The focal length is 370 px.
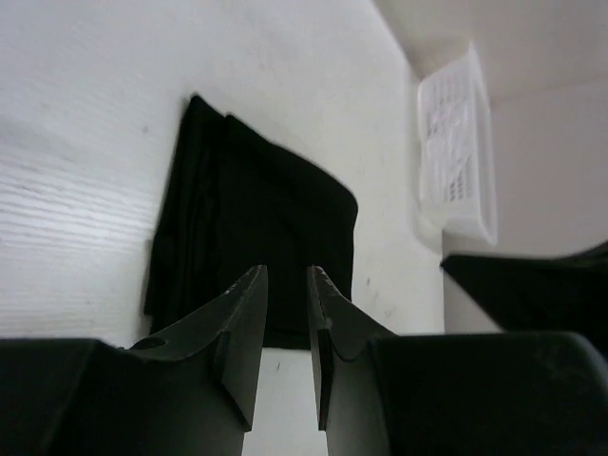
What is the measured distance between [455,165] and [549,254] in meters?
0.291

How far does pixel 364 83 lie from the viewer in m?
0.509

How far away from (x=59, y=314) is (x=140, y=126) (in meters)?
0.115

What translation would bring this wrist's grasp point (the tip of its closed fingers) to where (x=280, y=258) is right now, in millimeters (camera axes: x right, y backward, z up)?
(-9, -159, -5)

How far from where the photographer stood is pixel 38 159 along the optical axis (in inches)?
6.97

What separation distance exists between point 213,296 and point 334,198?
18.2cm

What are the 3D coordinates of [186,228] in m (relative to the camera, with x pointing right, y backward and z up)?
(-0.070, -0.237, 0.003)

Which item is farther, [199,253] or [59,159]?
[199,253]

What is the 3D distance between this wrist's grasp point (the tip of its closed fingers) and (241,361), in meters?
0.054

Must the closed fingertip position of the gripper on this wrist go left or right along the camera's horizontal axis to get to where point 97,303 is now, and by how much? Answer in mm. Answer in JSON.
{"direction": "left", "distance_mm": 101}

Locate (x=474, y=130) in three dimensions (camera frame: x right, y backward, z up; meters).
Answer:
(0.305, -0.632, 0.177)

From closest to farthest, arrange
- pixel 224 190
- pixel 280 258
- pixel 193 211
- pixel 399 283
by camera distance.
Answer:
1. pixel 193 211
2. pixel 224 190
3. pixel 280 258
4. pixel 399 283

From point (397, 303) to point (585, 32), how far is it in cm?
55.9

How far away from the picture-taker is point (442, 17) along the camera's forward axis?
2.014 feet

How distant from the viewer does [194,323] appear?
0.288 ft

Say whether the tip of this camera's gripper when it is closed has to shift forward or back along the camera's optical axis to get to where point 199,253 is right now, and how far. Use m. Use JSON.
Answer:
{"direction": "forward", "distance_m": 0.093}

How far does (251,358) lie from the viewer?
121 millimetres

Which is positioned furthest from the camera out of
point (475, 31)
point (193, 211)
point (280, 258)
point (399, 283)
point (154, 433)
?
point (475, 31)

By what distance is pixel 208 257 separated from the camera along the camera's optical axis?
248 millimetres

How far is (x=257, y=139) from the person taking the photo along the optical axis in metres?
0.298

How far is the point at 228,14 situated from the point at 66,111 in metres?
0.165

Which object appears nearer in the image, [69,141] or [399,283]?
[69,141]

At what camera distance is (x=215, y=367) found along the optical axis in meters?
0.071

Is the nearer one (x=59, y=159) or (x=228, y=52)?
(x=59, y=159)

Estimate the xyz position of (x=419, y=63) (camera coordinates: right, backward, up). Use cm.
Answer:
(23.8, -71.4, 33.1)

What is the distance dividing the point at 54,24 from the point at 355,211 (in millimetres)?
320

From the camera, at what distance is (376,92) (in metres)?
0.544
